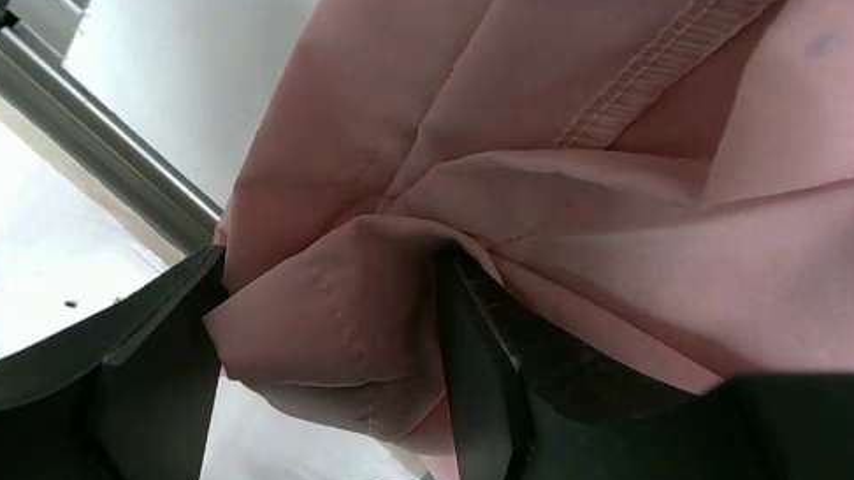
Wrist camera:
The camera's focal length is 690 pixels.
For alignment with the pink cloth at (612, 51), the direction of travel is right.
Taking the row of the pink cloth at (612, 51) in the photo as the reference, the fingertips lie below it.
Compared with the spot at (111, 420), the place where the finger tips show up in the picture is higher.
